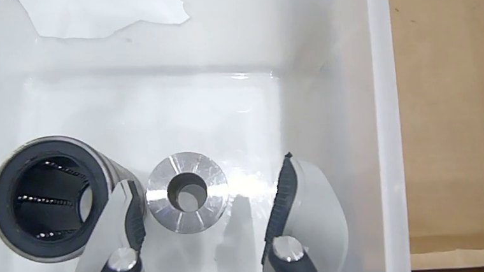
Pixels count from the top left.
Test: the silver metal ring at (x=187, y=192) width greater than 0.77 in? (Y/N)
Y
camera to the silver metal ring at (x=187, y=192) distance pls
Approximately 5.9 in
